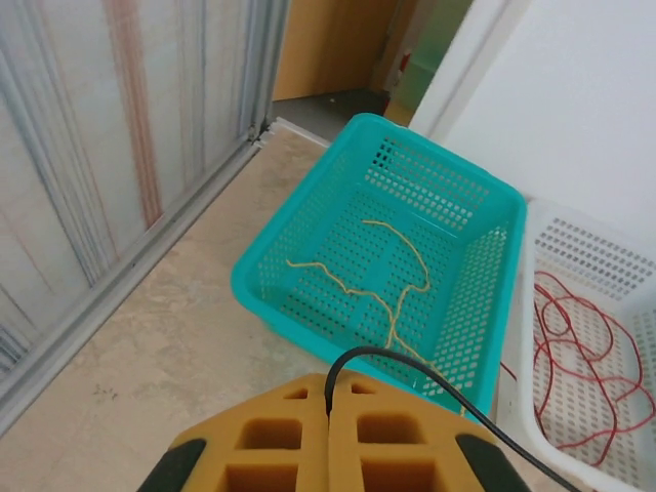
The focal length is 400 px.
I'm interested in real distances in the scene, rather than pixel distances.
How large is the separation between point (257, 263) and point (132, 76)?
21.4cm

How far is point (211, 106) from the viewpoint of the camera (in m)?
0.547

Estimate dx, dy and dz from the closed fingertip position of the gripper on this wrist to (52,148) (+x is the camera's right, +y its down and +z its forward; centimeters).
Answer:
(-22.6, -11.3, 23.5)

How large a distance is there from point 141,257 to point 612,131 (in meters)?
0.649

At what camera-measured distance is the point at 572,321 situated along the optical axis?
22.28 inches

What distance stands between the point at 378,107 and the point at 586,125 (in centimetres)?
162.1

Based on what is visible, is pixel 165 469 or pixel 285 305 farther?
pixel 285 305

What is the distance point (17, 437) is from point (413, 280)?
44.5 centimetres

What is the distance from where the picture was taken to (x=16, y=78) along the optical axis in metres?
0.272

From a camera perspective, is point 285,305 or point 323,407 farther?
point 285,305

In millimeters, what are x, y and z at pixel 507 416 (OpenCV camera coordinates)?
(191, 180, 411)

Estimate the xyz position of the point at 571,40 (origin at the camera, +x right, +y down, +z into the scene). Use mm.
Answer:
(312, -256, 498)

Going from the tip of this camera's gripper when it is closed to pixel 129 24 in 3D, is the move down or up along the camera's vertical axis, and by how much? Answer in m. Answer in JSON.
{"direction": "up", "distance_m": 0.223}

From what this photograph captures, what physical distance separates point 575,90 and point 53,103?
0.603 m

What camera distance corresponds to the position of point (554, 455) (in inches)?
13.44

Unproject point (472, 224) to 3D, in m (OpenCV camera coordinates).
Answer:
(0.217, -0.027, 0.583)

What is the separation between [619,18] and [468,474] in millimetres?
603

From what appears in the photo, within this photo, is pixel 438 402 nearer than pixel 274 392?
No

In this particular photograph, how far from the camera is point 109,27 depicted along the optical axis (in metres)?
0.322

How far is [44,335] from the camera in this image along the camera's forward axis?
42.5cm

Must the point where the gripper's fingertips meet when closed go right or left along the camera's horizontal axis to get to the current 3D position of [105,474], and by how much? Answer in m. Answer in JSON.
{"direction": "left", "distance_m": 0.190}

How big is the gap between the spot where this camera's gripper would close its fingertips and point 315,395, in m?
0.016

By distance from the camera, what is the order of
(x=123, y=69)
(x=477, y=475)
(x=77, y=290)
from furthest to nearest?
1. (x=77, y=290)
2. (x=123, y=69)
3. (x=477, y=475)

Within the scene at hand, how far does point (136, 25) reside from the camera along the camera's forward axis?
1.145ft

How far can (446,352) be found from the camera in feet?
1.480

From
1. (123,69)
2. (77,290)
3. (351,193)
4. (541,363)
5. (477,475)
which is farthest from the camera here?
(351,193)

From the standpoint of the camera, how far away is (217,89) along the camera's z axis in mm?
544
